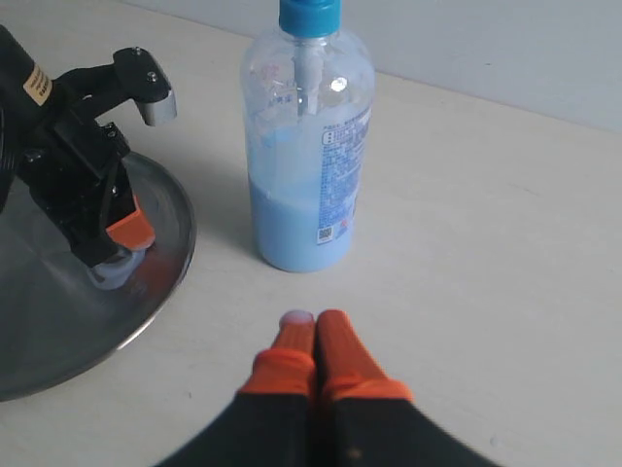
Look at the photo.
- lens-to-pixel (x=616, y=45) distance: 17.9 inches.
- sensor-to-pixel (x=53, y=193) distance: 11.6 inches.
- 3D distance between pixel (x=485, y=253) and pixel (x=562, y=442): 5.8 inches.
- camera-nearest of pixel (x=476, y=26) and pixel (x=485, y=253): Pixel (x=485, y=253).
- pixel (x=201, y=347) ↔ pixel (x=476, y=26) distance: 16.2 inches.
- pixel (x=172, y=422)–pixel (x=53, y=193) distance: 6.3 inches.
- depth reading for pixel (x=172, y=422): 11.9 inches.
